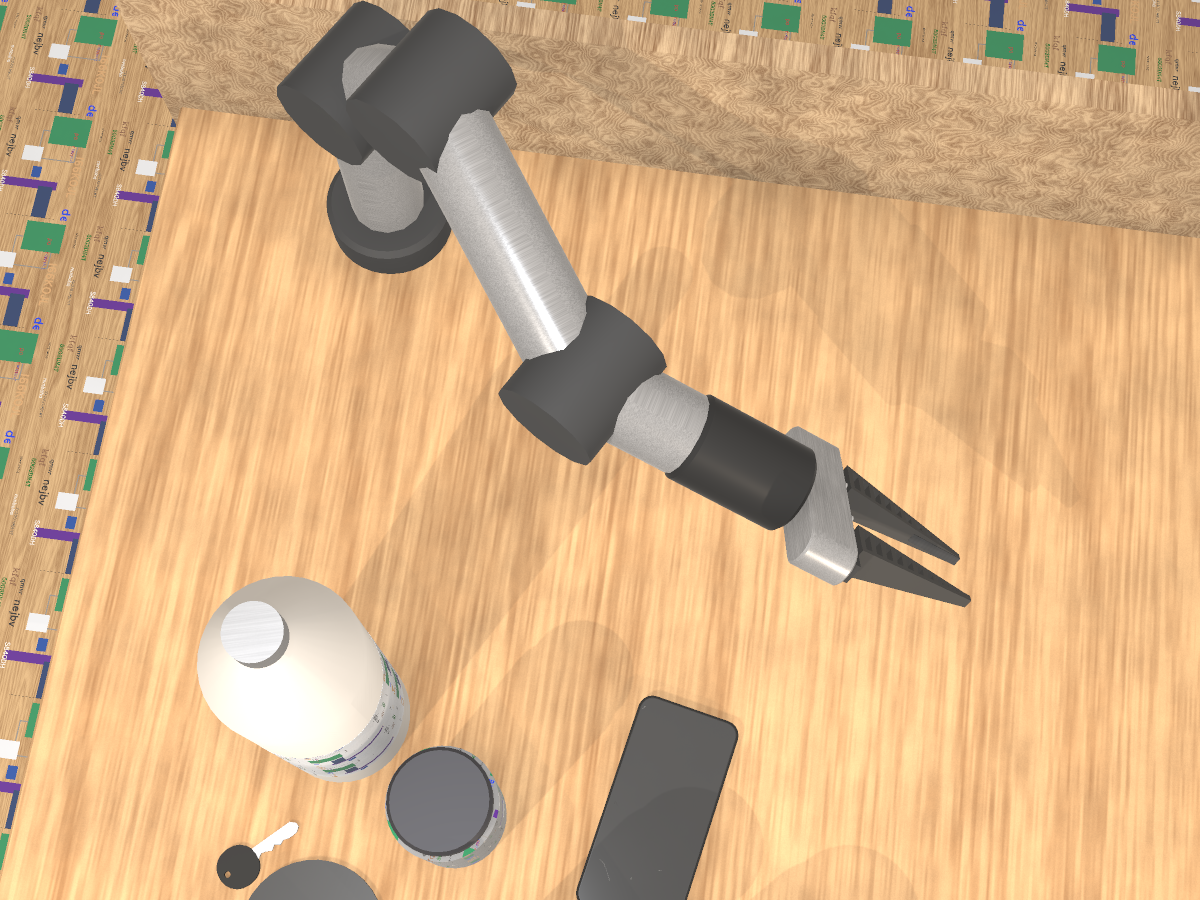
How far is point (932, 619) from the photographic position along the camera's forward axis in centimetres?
108.5

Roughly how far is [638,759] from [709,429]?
0.834 ft

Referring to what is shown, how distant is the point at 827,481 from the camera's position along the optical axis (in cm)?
96.3

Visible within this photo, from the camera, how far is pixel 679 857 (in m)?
1.030

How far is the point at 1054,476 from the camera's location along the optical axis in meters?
1.115

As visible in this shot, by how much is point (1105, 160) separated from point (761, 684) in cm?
42.1

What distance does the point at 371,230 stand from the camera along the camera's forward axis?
3.684 ft

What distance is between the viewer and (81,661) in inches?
42.09

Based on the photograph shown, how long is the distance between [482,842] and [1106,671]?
17.34 inches

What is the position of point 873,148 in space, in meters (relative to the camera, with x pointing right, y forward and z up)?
(0.189, 1.106, 0.208)

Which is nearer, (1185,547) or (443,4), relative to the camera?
(443,4)

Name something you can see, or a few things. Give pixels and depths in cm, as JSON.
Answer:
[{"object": "jar", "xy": [445, 807], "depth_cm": 91.8}]

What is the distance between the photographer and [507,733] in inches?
41.70

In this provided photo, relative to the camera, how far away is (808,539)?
2.985ft

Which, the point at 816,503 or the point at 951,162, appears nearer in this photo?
the point at 816,503

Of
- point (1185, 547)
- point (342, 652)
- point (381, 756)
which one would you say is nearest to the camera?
point (342, 652)

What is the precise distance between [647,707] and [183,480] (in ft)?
1.165

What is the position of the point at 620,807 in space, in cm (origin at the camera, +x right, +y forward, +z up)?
(1.3, 103.8, -23.2)
